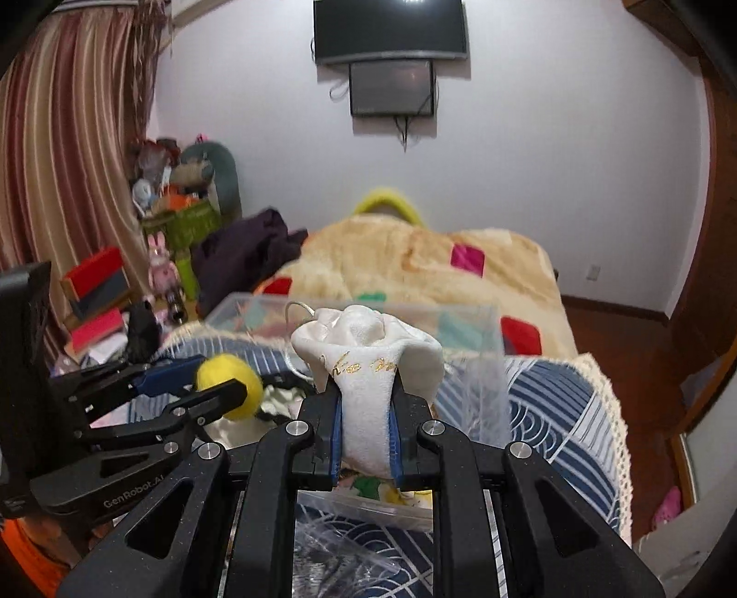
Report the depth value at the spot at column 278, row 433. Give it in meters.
0.076 m
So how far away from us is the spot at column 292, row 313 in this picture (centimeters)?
27.1 cm
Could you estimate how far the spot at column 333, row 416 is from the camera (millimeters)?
90 mm
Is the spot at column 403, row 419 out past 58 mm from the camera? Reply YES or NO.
YES
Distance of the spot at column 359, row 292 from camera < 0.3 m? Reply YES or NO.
NO
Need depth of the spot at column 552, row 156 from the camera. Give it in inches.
40.9 in
